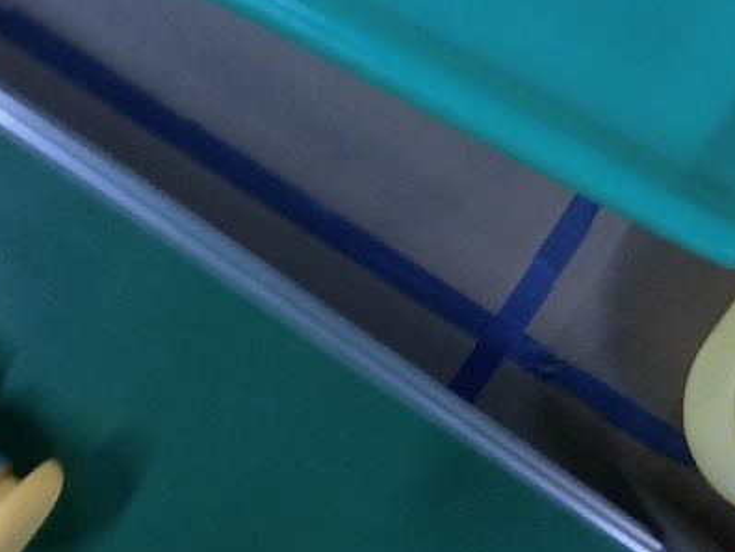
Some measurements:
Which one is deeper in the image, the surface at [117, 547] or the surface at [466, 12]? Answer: The surface at [466, 12] is more distant.
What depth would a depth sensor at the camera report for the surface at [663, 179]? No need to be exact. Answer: 23 cm.
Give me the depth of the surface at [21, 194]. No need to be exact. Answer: That's 19 cm.
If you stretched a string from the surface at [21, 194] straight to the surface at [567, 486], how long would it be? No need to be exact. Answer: Around 14 cm, point to point.
